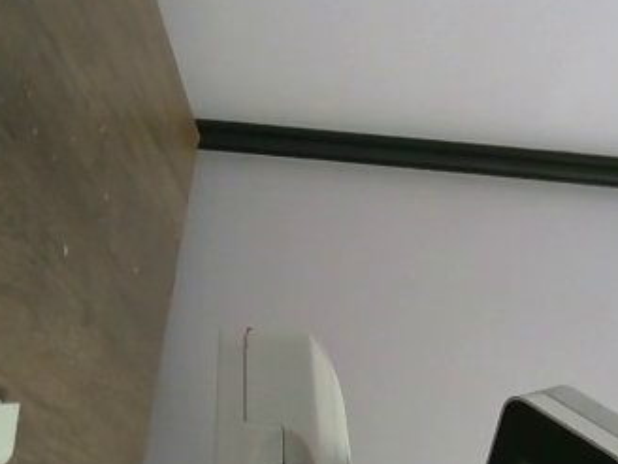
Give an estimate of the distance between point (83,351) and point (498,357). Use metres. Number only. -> 0.491
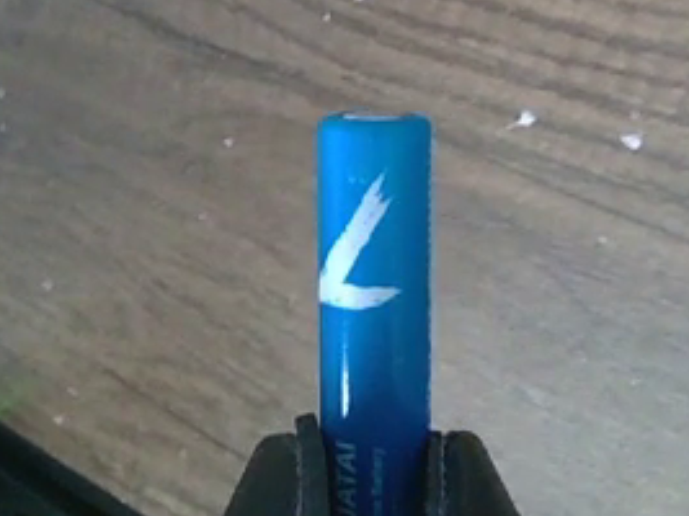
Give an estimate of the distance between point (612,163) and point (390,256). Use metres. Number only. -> 0.217
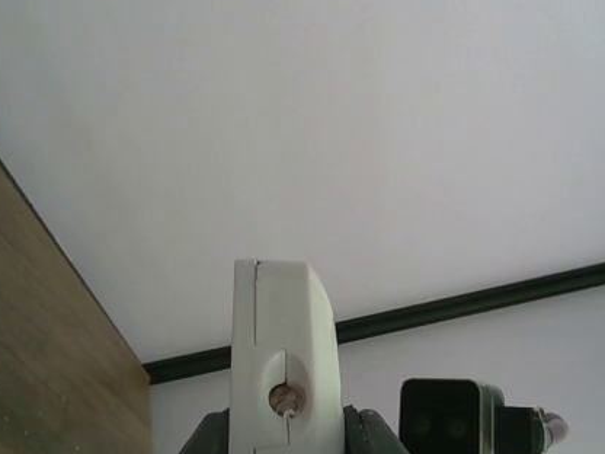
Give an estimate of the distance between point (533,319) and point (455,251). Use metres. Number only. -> 0.210
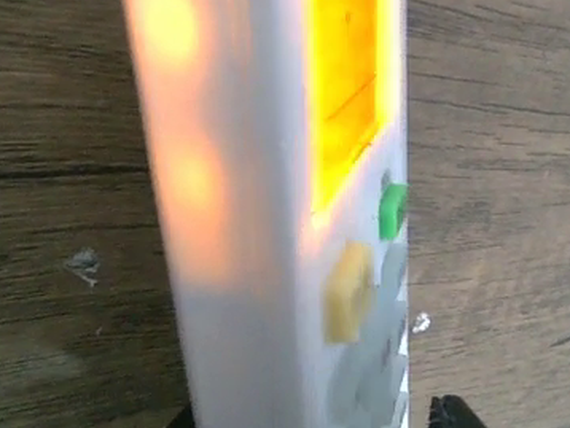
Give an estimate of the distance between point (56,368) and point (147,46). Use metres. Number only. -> 0.059
